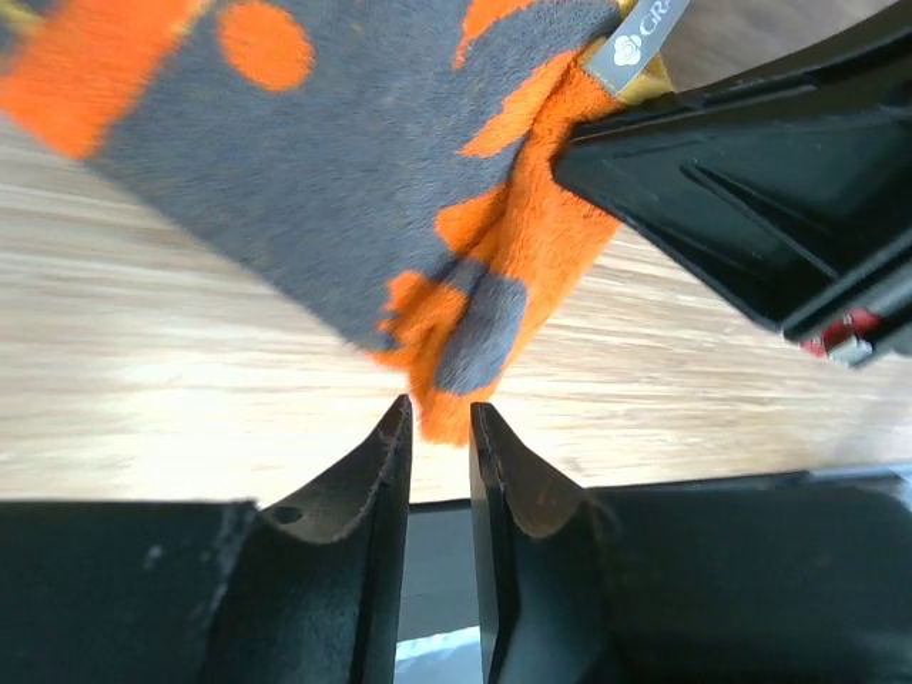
Please tell me the depth of the grey label at pixel (641, 34) as seen from the camera.
(A) 0.31 meters
(B) 0.21 meters
(C) 0.14 meters
-> (C)
Please tell me the depth of the towel at pixel (359, 148) as seen from the camera.
(A) 0.29 meters
(B) 0.14 meters
-> (B)
How much lateral travel brings the tool tip in line with the grey label at pixel (641, 34)?
(A) left by 0.05 meters
(B) right by 0.05 meters
-> (B)
Which way is the towel at pixel (359, 148) from the fingertips, left or right, and how far?
(A) right by 0.02 meters
(B) left by 0.02 meters
-> (B)
